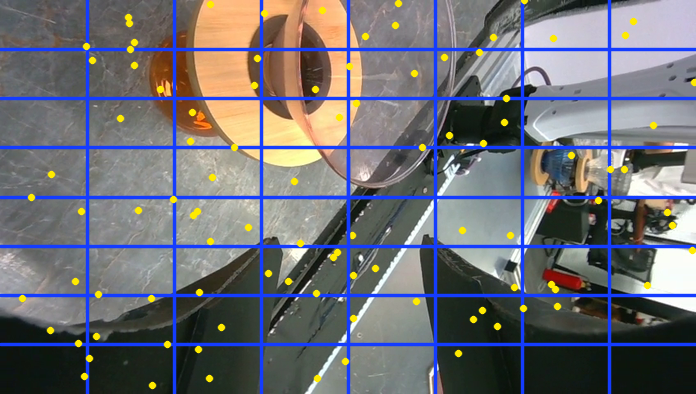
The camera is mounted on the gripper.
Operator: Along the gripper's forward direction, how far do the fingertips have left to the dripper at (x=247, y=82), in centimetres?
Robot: The dripper at (x=247, y=82): 9.5 cm.
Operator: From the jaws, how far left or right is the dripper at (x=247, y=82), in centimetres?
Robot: For the dripper at (x=247, y=82): 5.7 cm left.
